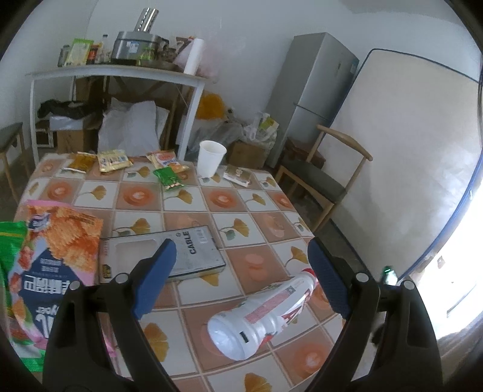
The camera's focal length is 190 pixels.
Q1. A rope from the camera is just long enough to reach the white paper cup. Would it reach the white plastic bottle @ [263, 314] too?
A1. yes

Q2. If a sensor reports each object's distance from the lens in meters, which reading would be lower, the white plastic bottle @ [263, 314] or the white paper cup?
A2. the white plastic bottle

